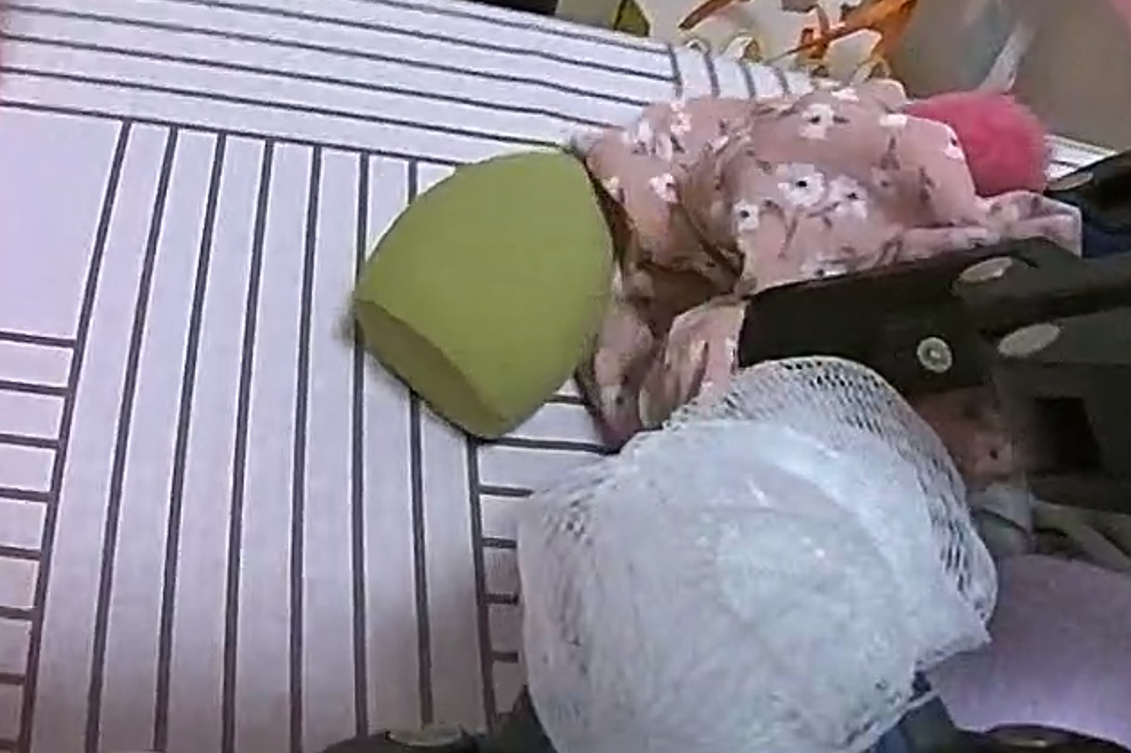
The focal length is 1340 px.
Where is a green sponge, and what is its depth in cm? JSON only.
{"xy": [484, 298], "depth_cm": 21.4}
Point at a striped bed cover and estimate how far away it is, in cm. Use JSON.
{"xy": [156, 515], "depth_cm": 19.4}
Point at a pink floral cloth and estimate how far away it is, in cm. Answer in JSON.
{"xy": [733, 199], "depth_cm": 19.9}
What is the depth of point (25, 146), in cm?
23.1
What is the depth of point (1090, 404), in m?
0.13
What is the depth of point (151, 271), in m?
0.22
